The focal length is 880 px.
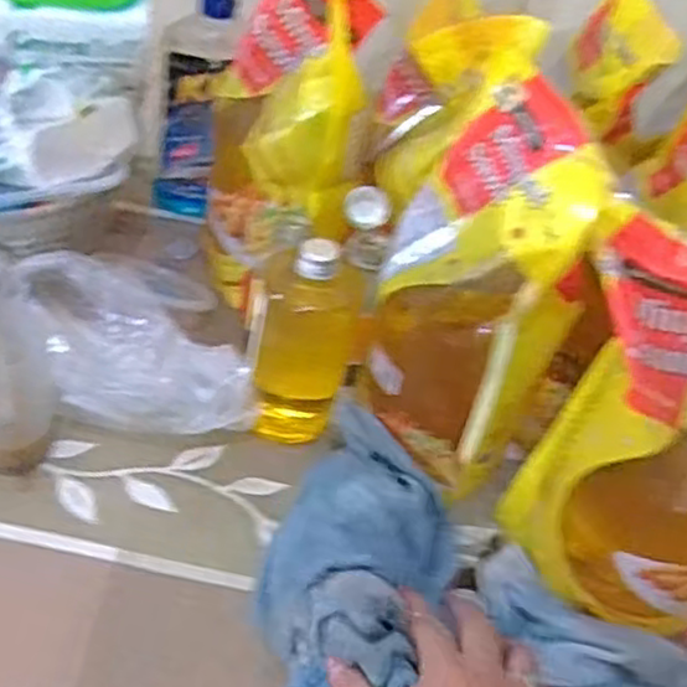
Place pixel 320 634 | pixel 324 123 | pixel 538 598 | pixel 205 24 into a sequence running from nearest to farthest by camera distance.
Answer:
1. pixel 320 634
2. pixel 538 598
3. pixel 324 123
4. pixel 205 24

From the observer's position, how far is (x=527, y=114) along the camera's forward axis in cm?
54.4

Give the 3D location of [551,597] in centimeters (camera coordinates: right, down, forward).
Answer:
(13.0, 16.1, 56.2)

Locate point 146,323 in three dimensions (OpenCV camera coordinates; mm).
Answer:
(-143, -15, 627)

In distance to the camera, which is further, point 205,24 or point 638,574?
point 205,24

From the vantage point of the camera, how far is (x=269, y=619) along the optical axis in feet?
1.716

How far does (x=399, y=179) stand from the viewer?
63.0cm

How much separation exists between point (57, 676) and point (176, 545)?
0.117 m

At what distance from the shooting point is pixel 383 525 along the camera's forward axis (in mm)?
554

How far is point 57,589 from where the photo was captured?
52.7 centimetres

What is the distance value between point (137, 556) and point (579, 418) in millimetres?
291

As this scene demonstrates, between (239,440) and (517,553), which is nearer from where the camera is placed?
(517,553)

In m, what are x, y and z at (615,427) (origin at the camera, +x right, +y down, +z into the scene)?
(0.149, 0.047, 0.504)

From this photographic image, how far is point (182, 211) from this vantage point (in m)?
0.828

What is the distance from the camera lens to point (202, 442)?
24.98 inches

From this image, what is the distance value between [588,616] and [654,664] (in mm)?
43

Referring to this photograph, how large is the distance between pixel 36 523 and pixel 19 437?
6.3 cm

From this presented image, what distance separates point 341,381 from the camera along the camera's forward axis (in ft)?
2.113

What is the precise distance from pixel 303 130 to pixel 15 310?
23.7 centimetres

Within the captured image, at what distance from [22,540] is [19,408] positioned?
0.301ft

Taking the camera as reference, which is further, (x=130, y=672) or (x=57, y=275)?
(x=57, y=275)

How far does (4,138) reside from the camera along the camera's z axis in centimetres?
59.0

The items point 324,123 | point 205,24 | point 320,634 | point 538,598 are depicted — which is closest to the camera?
point 320,634
